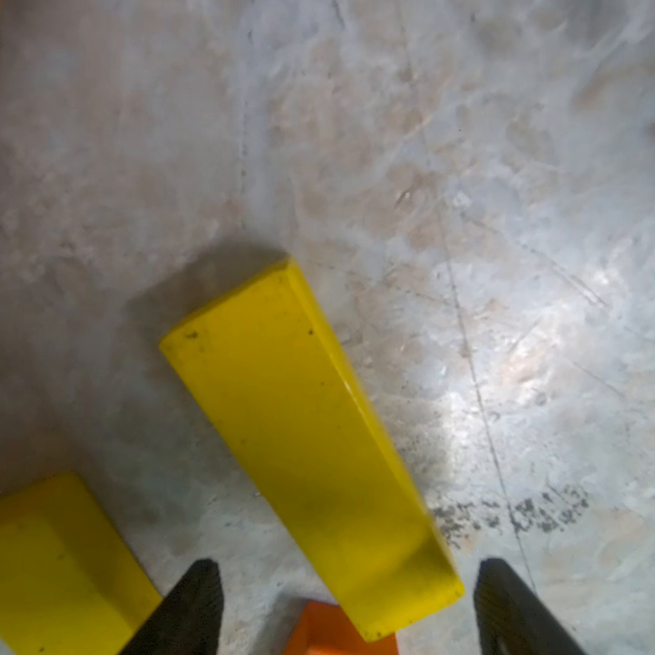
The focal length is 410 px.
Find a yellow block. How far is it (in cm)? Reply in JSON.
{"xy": [256, 356], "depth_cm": 8.1}
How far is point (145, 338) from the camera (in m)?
0.093
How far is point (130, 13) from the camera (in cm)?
7.4
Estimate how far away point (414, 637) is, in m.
0.130
